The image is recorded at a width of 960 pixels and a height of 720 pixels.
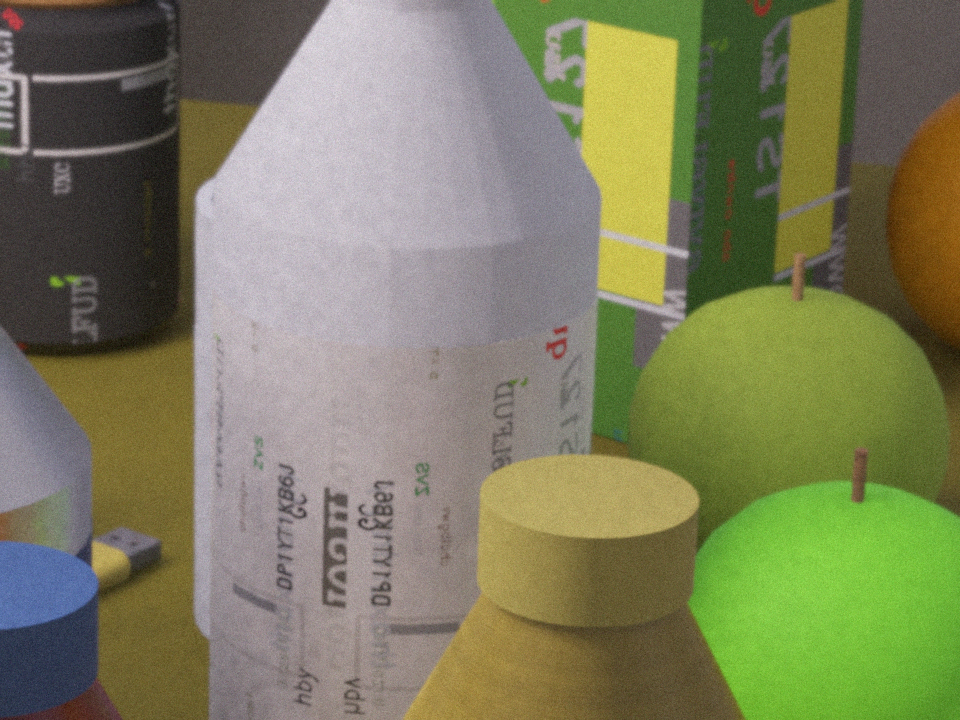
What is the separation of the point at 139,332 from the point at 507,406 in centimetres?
30.4

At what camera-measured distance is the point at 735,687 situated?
2.014 feet

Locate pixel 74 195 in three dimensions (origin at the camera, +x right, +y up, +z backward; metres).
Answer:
(-0.102, 0.041, -0.847)

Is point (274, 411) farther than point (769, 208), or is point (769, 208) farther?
point (769, 208)

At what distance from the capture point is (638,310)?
0.81m

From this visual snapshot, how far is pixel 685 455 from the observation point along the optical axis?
715 millimetres

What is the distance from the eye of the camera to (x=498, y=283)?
1.875 ft

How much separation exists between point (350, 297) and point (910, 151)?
0.33 m

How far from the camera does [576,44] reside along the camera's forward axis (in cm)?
80.0

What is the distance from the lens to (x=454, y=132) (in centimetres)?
57.0

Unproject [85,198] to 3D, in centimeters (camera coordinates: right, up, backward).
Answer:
(-9.9, 4.1, -84.8)

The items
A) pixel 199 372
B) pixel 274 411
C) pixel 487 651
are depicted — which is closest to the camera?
pixel 487 651

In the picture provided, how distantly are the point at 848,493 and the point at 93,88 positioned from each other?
28.1 cm

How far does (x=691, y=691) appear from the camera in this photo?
1.510 ft

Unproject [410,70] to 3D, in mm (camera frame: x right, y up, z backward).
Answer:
(-12, 49, -571)

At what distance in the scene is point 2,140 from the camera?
843mm

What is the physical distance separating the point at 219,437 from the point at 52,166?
25.8 centimetres

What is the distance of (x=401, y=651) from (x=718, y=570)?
0.07m

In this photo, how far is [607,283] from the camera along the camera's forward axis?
813mm

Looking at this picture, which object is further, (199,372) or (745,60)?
(745,60)

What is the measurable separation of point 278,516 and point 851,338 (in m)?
0.17

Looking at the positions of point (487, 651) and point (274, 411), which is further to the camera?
point (274, 411)

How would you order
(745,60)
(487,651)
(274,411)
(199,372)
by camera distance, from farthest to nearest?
(745,60) → (199,372) → (274,411) → (487,651)
